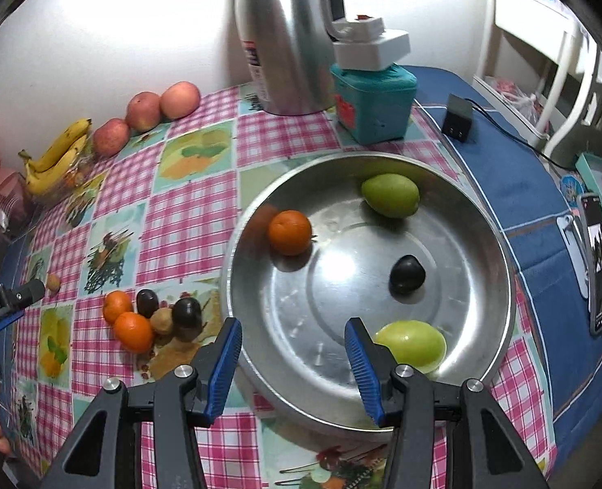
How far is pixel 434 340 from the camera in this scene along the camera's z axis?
0.449 feet

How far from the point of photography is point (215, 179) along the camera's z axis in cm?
27.4

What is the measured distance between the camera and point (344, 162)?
0.222 m

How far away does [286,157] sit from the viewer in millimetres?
274

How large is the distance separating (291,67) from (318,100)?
0.063 meters

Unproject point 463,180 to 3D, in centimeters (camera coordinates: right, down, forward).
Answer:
(18.5, -7.5, 23.5)

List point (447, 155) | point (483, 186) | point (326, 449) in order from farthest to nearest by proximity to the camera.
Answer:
1. point (447, 155)
2. point (483, 186)
3. point (326, 449)

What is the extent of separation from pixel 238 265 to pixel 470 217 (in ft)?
0.673

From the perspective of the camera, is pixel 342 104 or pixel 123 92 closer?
pixel 342 104

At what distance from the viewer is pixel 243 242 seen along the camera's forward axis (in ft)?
0.641

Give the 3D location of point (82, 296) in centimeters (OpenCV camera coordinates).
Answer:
(-27.9, 6.1, 22.5)

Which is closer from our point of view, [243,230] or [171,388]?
[171,388]

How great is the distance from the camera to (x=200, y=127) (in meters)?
0.337

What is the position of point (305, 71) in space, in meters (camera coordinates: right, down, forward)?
(0.008, -0.221, 0.264)

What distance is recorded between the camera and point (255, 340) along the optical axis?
6.50 inches

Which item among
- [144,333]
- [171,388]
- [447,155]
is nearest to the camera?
[171,388]

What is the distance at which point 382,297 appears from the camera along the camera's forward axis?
0.624 feet

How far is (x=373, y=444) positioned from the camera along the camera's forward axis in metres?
0.129

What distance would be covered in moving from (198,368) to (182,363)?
0.445ft

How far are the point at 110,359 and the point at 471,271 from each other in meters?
0.362

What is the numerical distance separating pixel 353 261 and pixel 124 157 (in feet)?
1.385

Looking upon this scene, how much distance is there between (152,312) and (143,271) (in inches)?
2.27

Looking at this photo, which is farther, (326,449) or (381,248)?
(381,248)
